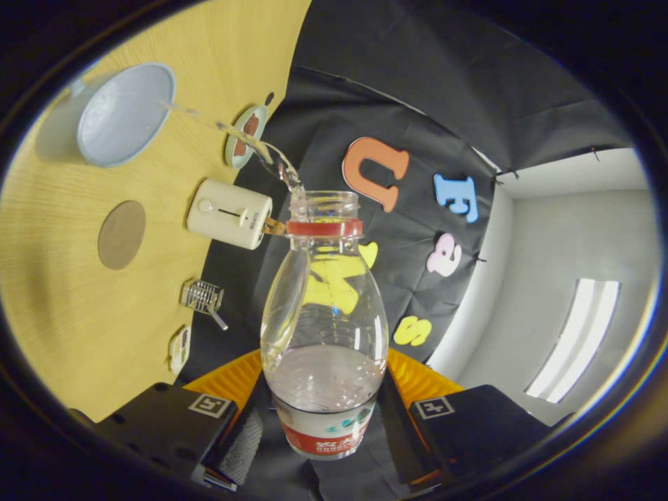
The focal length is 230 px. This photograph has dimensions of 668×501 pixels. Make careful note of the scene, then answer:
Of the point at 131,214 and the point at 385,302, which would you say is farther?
the point at 385,302

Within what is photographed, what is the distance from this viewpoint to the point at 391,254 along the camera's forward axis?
100.9cm

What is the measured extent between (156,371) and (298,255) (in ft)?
1.81

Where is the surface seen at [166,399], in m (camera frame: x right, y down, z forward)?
(-0.059, 0.061, 0.046)

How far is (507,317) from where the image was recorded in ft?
4.84

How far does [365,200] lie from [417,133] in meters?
0.52

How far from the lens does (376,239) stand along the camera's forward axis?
963mm

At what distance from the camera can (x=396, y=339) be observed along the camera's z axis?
1.14 m

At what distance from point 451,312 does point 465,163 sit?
3.506 feet

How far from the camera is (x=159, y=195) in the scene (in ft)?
0.80

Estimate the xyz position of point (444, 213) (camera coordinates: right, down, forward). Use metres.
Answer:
(0.587, -0.231, 1.102)

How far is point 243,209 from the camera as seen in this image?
0.39 m

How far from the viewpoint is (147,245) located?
0.25m

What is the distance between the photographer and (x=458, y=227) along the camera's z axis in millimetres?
1164

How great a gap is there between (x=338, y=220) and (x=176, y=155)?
0.31m

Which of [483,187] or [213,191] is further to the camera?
[483,187]

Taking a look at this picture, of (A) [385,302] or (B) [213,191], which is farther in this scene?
(A) [385,302]
